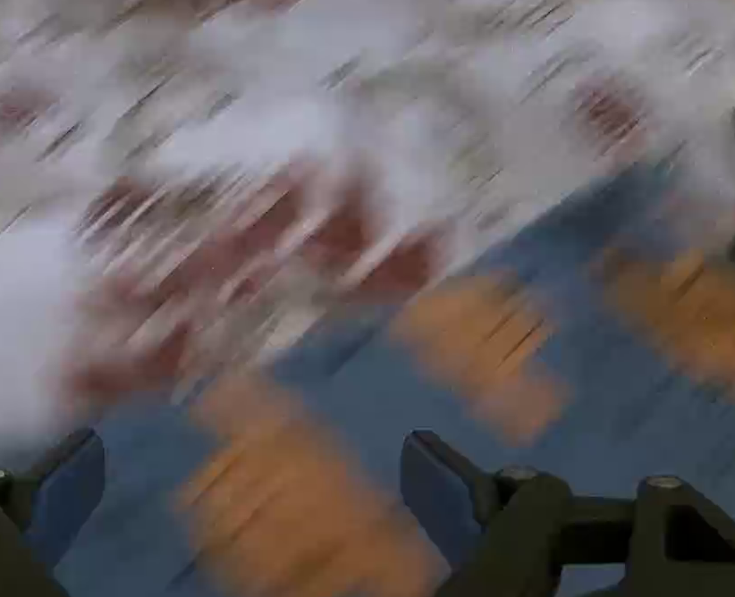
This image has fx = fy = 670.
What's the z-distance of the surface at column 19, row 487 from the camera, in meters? I'd say 0.091 m.
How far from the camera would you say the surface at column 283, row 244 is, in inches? It's 9.7 in away.
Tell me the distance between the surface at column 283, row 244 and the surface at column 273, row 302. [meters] 0.025 m
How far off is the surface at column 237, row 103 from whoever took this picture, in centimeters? Close to 30.2 cm.
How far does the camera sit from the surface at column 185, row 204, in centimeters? 23.9 cm or so.
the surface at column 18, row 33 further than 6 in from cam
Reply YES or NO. YES
